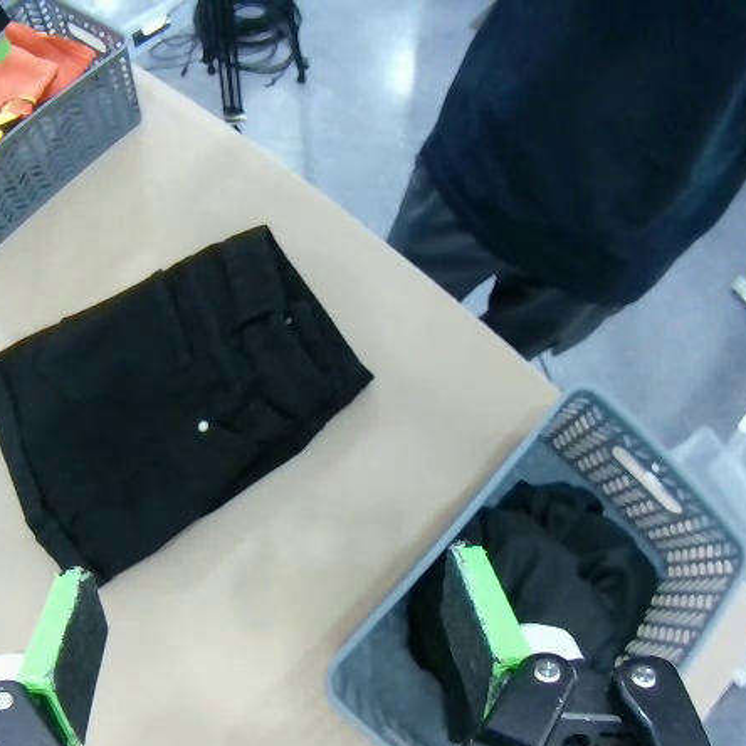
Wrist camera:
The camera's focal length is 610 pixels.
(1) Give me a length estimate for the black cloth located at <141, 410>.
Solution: ~32.6 cm.
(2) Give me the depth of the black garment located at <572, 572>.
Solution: ~40.1 cm.
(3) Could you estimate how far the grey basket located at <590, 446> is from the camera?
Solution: ~48.7 cm.
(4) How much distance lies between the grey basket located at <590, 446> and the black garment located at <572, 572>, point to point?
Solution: ~13.4 cm.
